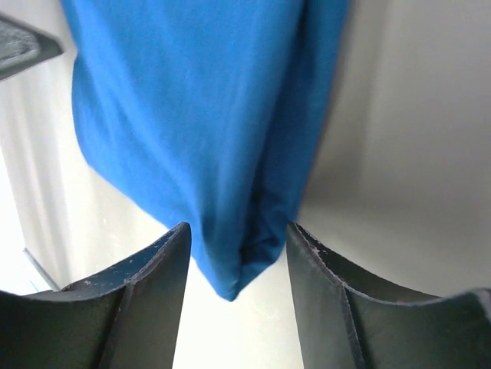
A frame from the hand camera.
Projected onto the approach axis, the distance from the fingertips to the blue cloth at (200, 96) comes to 2.2 inches.
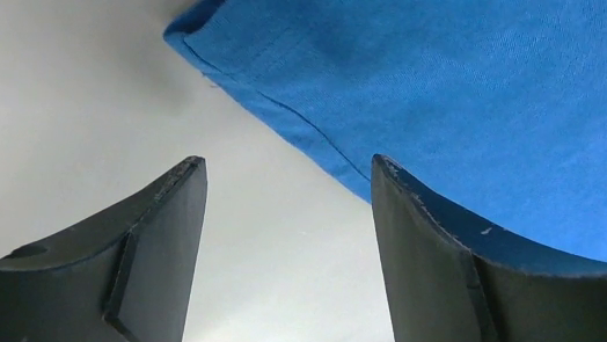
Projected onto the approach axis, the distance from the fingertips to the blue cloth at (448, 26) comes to 1.7 inches.
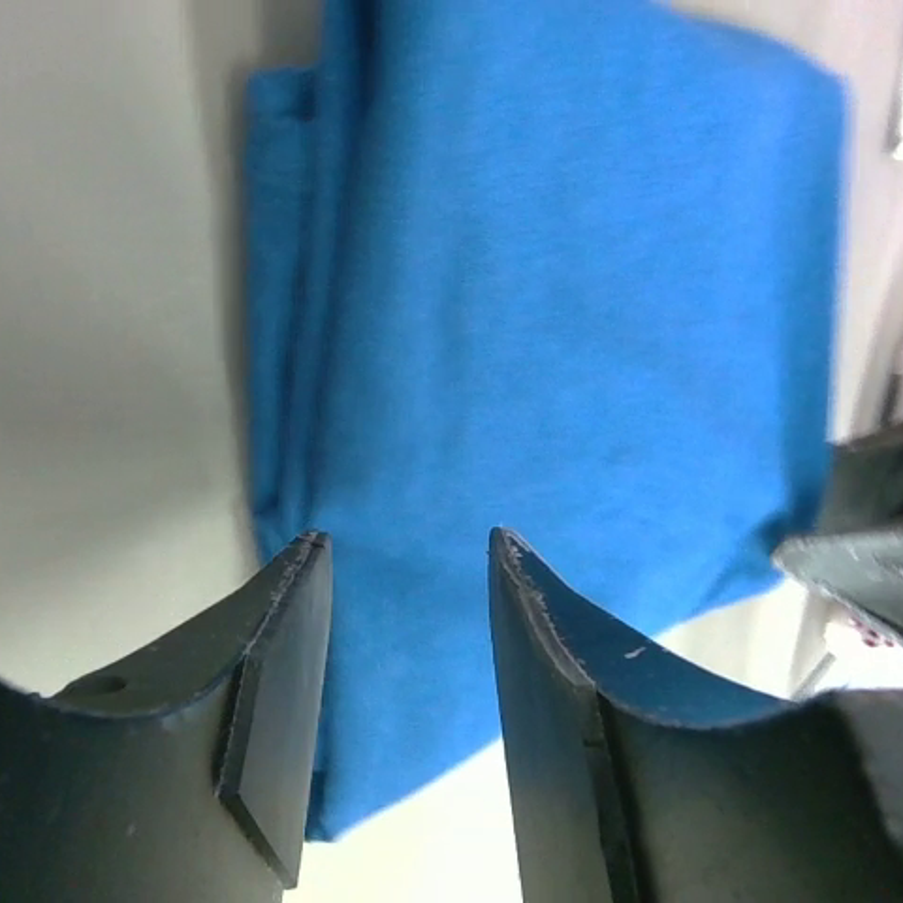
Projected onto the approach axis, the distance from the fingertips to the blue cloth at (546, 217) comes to 2.8 inches.
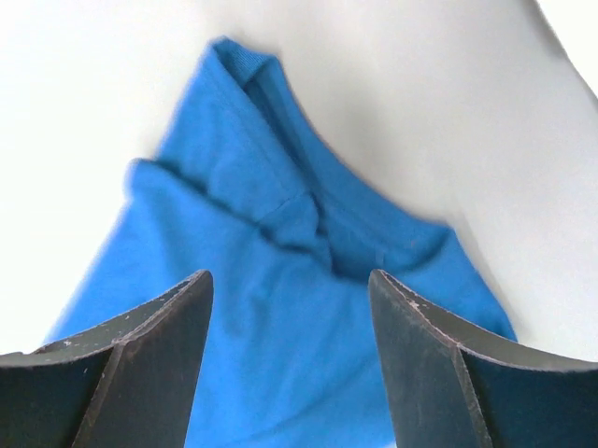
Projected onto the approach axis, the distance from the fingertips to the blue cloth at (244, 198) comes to 2.8 inches.
